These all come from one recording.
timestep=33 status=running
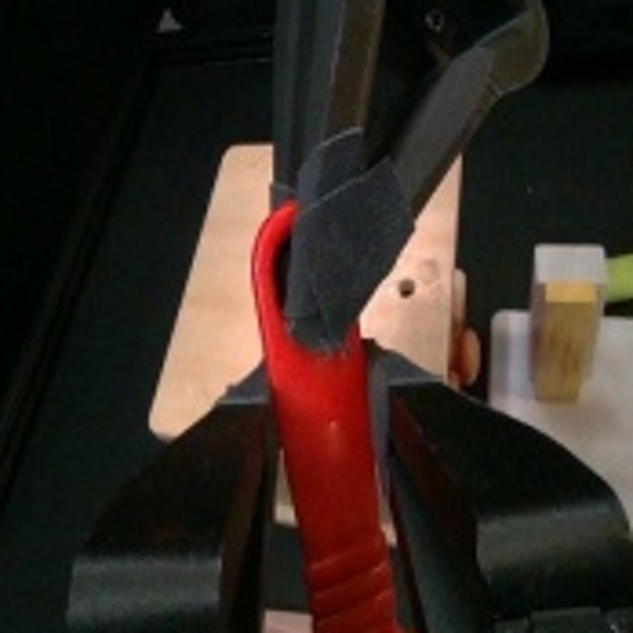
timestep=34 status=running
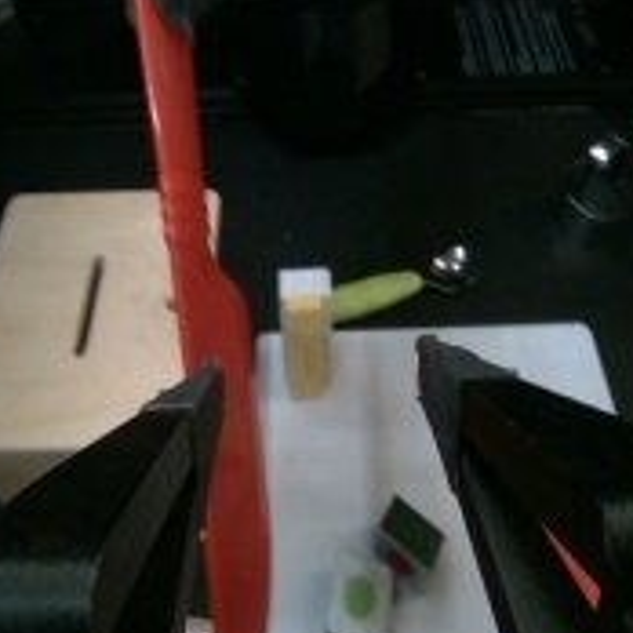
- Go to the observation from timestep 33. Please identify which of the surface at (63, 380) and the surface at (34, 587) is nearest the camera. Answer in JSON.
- {"result": "surface at (34, 587)"}
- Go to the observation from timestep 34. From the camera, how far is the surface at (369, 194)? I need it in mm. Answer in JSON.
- {"result_mm": 542}
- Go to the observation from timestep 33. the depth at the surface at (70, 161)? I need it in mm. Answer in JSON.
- {"result_mm": 518}
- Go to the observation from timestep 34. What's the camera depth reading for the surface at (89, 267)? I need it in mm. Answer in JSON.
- {"result_mm": 366}
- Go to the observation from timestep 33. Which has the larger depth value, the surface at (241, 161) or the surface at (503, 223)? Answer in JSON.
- {"result": "surface at (503, 223)"}
